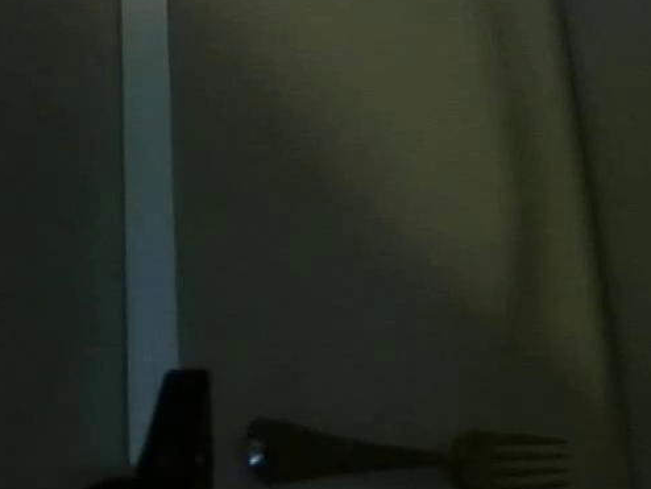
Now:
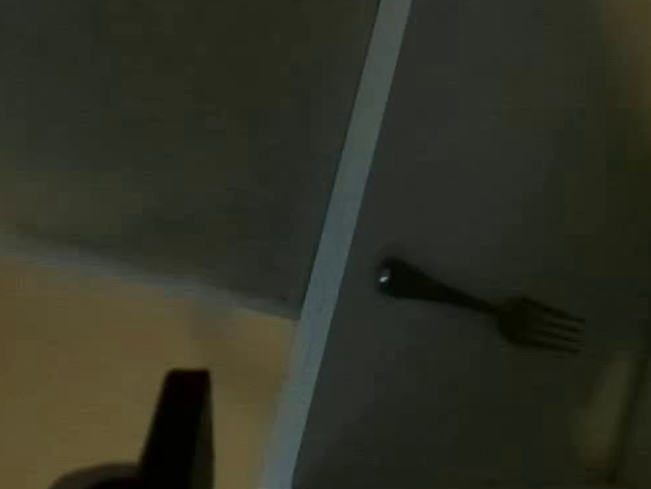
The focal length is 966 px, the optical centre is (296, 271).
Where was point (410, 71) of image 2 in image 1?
[200, 125]
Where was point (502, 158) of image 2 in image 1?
[382, 244]
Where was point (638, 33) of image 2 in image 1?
[490, 76]
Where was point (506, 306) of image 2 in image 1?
[456, 450]
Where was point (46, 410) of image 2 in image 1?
out of view
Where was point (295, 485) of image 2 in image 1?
out of view
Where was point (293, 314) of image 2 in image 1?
out of view
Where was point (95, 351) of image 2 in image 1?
out of view
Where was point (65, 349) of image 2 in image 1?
out of view
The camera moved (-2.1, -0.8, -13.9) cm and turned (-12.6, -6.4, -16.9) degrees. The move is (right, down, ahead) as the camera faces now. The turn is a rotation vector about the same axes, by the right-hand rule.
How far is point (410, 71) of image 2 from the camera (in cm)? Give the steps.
Same point in image 1: (200, 125)
Lens distortion: small
Without the rotation = (200, 125) rotated by (12.6, 6.4, 16.9) degrees = (386, -107)
Disparity in y = -107 − 71 = -178 px
Pixels from centre = -107 − 271 = -378 px
Depth = (focal length × move down − pixels from centre × move ahead) / disparity = (966 × (-0.8) − (-378) × (-13.9)) / (-178) = (-772.8 − 5254.2) / (-178) = -6027 / (-178) = 33.9 cm
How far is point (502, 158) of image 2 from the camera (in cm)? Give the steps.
Same point in image 1: (382, 244)
Lens distortion: small
Without the rotation = (382, 244) rotated by (12.6, 6.4, 16.9) degrees = (532, 71)
Disparity in y = 71 − 158 = -87 px
Pixels from centre = 71 − 271 = -200 px
Depth = (focal length × move down − pixels from centre × move ahead) / disparity = (966 × (-0.8) − (-200) × (-13.9)) / (-87) = (-772.8 − 2780) / (-87) = -3552.8 / (-87) = 40.8 cm
